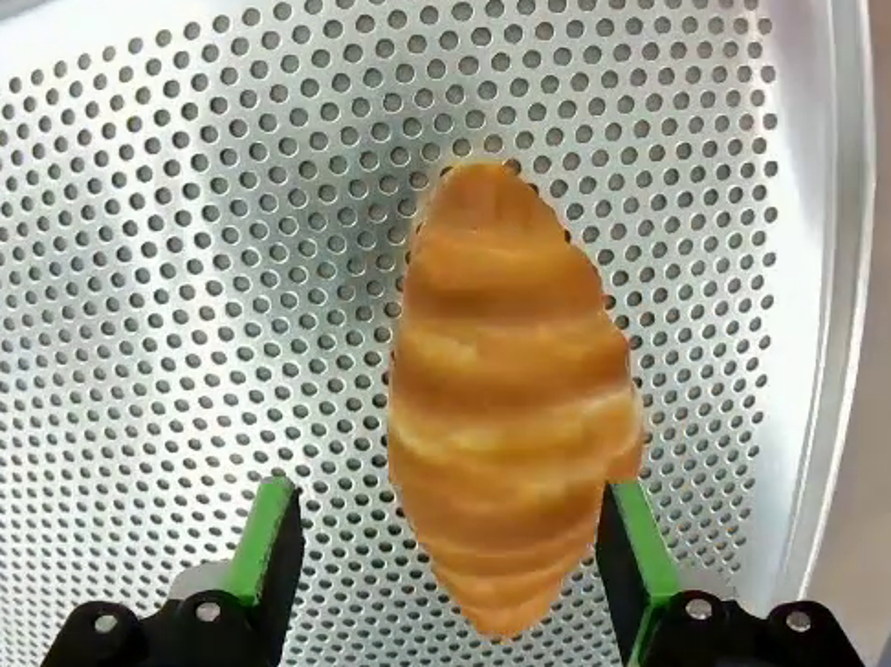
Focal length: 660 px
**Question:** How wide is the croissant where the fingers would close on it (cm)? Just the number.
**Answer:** 6

